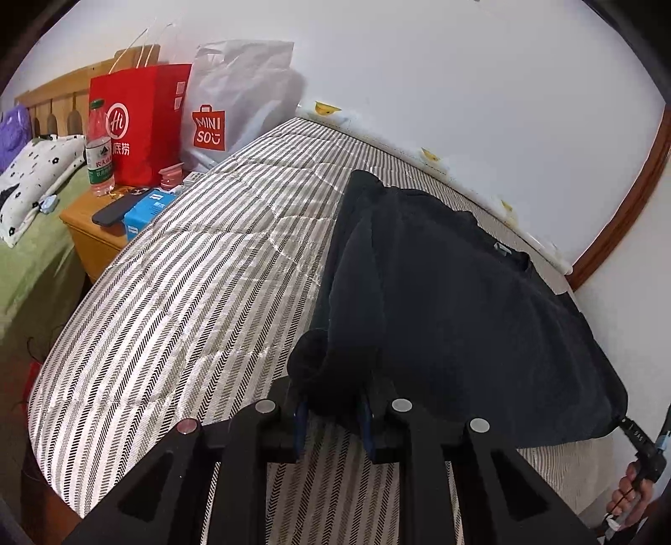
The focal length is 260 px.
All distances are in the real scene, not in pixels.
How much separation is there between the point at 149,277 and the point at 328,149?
30.8cm

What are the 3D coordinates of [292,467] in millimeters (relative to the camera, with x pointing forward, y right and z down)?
(103, -19, 86)

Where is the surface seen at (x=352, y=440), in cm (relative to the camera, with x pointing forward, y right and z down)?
(12.1, 1.2, 8.0)

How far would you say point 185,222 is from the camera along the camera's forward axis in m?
0.167

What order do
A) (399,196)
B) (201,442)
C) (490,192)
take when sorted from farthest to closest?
1. (490,192)
2. (399,196)
3. (201,442)

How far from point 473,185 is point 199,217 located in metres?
0.590

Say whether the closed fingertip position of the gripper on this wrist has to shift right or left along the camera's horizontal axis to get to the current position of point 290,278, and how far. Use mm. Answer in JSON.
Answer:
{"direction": "left", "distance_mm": 26}

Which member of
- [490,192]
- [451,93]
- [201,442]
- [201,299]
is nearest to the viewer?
[201,442]

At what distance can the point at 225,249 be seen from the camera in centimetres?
16.5

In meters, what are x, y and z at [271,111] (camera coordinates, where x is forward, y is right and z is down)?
(0.427, -0.122, -0.364)

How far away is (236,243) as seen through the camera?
0.171m

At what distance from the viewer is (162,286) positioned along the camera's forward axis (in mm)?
131

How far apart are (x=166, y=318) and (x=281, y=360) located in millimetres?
68

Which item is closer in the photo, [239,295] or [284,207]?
[239,295]

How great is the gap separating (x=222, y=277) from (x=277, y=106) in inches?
18.35

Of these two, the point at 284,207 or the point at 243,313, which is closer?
the point at 243,313

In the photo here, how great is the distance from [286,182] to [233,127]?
318 mm

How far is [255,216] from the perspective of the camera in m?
0.196

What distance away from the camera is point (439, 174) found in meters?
0.488

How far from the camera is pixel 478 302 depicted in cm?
21.2

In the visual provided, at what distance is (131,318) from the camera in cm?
11.1

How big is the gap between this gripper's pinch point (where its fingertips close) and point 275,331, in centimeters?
3.5

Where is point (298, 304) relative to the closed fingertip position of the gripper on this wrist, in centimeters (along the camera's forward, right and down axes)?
(2.9, -2.0, -2.6)

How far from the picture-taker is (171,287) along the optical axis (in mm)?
133

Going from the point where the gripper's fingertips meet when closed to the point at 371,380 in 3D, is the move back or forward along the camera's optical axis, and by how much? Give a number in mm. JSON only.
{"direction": "back", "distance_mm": 40}

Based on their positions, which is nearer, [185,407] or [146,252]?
[185,407]

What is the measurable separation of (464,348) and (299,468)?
0.466 ft
